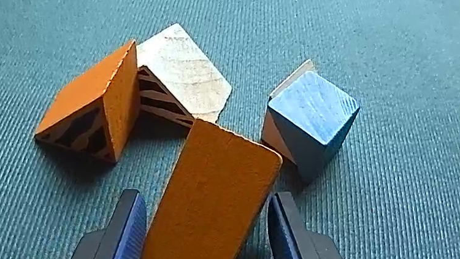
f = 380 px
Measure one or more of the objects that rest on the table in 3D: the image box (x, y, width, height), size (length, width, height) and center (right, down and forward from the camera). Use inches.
orange wooden block: [34, 40, 105, 122]; [1.6, 1.1, 1.7]; [-2.2, -0.3, 5.5] in

